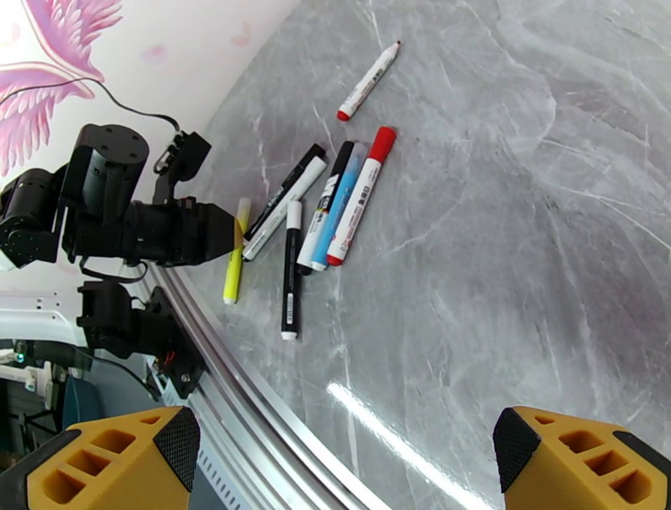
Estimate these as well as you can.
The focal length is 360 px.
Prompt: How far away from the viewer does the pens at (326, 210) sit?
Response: About 34.6 cm

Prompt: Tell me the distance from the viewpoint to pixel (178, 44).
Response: About 52.4 cm

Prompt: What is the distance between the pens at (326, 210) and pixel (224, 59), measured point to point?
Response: About 49.1 cm

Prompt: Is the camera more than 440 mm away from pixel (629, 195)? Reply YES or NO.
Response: NO

